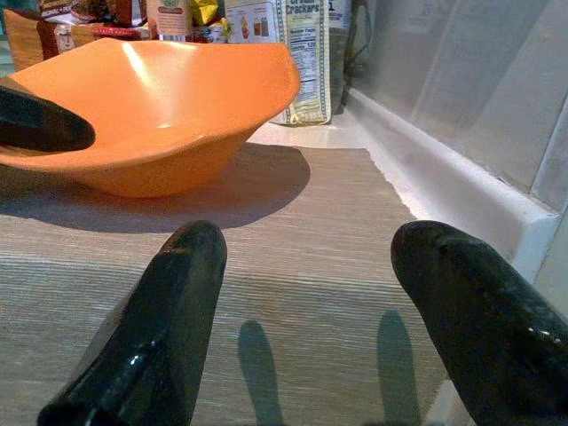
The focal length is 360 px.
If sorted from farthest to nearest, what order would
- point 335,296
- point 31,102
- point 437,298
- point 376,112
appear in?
point 376,112
point 31,102
point 335,296
point 437,298

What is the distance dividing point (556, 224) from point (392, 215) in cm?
8.5

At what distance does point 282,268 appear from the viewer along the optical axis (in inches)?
5.99

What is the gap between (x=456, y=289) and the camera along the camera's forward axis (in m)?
0.073

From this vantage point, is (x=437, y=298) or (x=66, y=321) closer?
(x=437, y=298)

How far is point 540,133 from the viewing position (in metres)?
0.142

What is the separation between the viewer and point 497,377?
6.4 centimetres

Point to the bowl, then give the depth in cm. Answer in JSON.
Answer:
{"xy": [151, 107], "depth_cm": 28.3}

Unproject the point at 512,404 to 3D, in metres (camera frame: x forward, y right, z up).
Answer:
(0.061, 0.039, -0.033)

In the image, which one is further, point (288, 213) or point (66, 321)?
point (288, 213)

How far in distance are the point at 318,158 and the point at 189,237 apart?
23.5 cm

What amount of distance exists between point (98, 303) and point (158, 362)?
10.8cm

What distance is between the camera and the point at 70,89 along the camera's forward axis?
0.246 metres

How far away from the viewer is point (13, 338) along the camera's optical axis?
160 millimetres

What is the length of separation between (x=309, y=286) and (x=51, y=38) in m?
0.584

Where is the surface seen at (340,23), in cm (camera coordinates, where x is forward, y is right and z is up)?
(48.8, 7.7, 25.3)

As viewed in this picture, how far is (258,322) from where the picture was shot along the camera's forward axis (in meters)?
0.148

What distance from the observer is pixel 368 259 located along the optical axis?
0.161 meters
